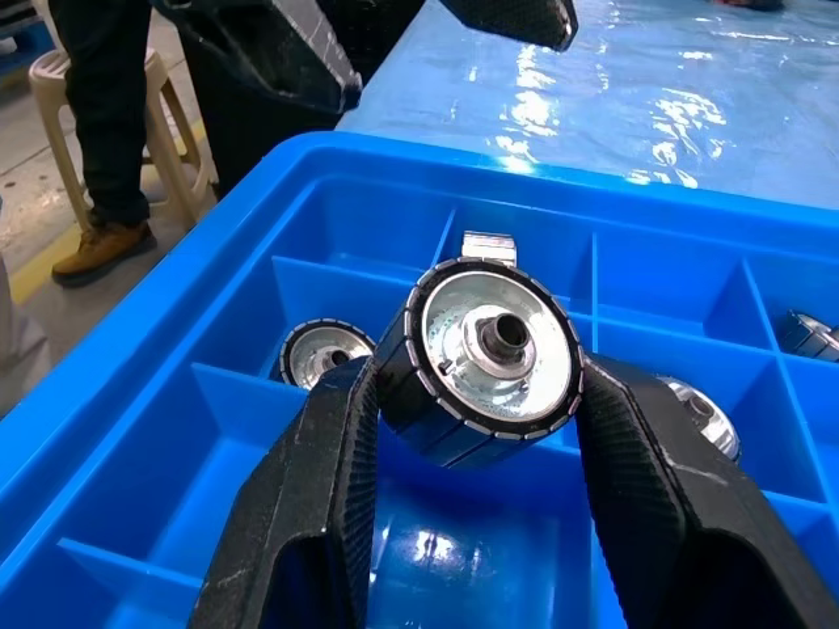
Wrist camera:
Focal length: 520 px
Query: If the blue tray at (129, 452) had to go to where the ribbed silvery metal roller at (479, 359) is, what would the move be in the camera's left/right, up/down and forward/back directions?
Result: Right 76 millimeters; up 24 millimeters; back 32 millimeters
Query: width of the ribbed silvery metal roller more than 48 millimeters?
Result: No
